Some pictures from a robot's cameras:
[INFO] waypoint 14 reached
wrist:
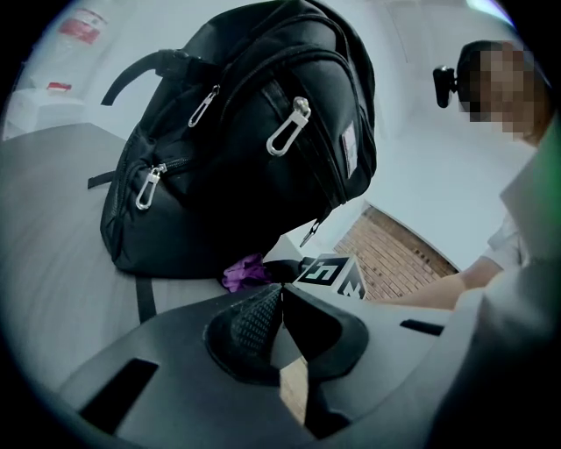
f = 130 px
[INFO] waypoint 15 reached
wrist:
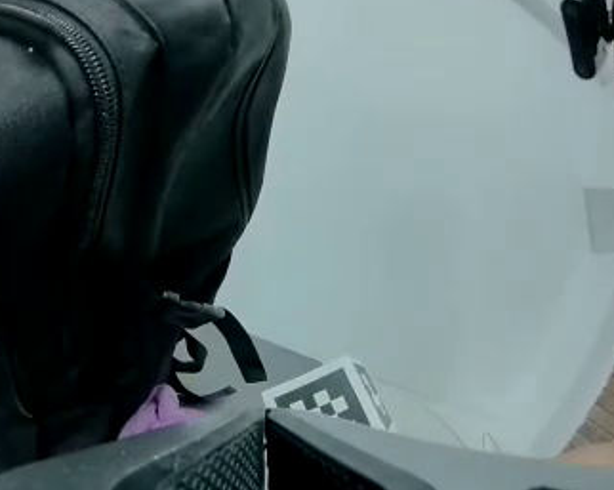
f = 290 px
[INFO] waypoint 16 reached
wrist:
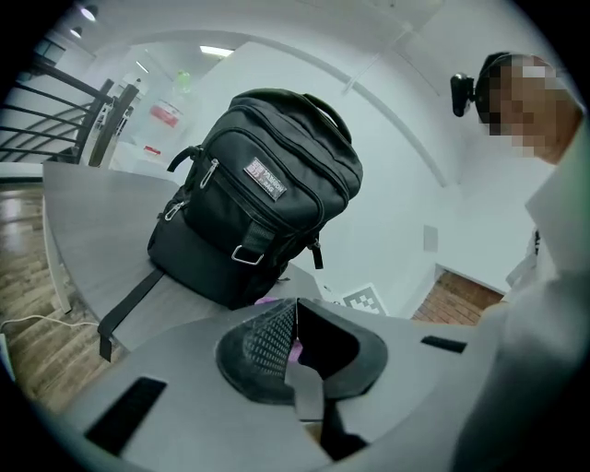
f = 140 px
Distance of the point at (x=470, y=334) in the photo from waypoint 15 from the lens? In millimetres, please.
815 mm.

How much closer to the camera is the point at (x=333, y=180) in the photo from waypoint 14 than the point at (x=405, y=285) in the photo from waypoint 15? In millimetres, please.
657 mm.

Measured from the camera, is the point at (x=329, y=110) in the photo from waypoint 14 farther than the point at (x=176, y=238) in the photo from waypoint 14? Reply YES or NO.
NO.

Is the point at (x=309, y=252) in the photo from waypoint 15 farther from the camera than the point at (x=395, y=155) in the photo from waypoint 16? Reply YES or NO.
NO.

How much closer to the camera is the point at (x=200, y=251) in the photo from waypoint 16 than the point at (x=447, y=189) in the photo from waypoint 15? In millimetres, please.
531 mm.

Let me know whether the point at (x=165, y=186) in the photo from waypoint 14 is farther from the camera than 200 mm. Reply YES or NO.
NO.

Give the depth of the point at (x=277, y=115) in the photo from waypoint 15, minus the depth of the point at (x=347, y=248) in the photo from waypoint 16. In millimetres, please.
-224 mm.

